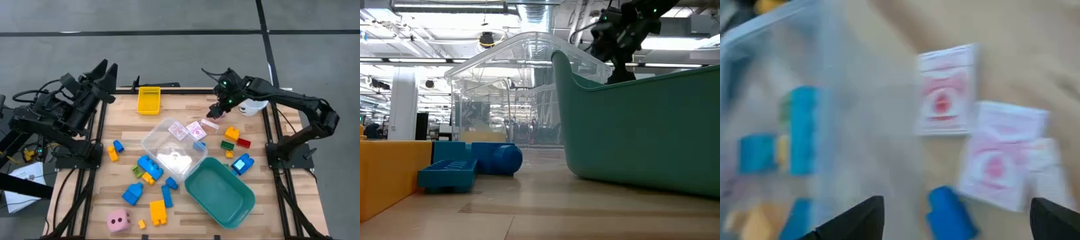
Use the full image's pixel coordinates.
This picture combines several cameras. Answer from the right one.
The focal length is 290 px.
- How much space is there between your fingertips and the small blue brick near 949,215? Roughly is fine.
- 17 centimeters
